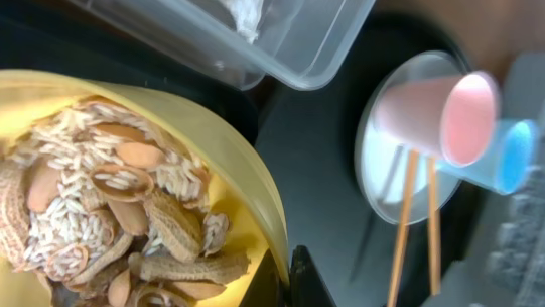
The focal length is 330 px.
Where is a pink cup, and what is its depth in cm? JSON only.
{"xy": [436, 113], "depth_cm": 25.5}
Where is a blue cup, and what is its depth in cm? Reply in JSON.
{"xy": [497, 173], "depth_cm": 31.2}
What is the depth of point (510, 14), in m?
0.447
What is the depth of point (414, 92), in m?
0.283
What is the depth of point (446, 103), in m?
0.250
